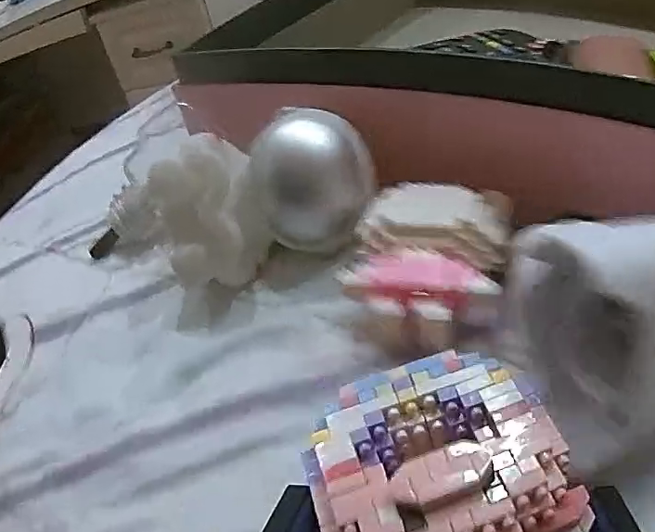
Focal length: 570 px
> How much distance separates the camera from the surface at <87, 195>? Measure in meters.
0.270
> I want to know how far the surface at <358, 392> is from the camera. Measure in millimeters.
120
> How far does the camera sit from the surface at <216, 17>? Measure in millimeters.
983
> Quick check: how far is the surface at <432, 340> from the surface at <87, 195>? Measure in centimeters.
20.1
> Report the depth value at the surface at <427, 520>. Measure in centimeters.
9.0
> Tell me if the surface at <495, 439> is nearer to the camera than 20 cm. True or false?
True.
